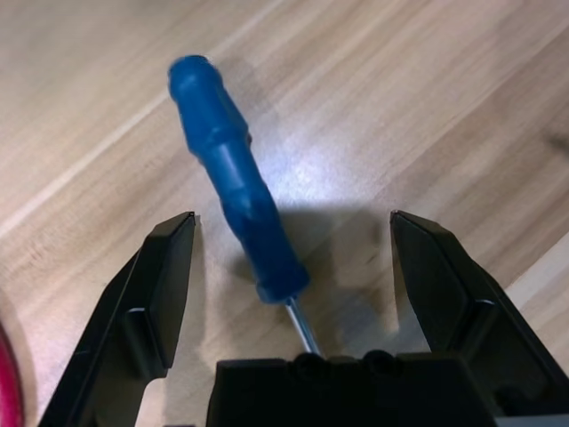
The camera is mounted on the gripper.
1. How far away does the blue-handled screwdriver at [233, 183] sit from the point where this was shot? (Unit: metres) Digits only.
0.129
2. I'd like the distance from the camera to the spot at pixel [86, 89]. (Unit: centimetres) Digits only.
15.3
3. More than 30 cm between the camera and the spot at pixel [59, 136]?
nope
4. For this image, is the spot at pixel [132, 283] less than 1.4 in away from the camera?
nope
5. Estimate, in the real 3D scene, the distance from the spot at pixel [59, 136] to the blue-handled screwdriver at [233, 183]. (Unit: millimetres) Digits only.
86
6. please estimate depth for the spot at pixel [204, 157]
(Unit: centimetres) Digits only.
13.1
